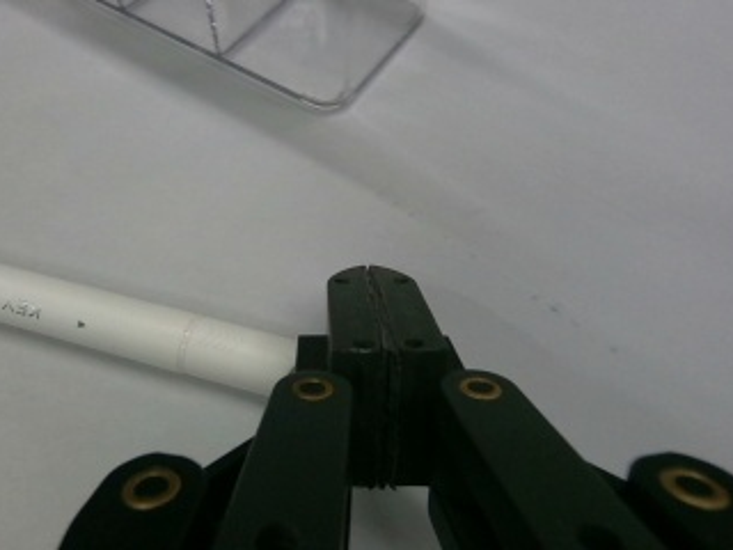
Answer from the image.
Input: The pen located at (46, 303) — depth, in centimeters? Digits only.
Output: 10.4
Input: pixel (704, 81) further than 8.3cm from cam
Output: yep
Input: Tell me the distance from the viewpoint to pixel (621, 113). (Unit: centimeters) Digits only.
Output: 15.5
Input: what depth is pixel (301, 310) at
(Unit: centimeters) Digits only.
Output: 11.6
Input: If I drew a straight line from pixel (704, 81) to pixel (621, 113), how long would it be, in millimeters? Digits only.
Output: 33
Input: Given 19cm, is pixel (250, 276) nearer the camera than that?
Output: yep
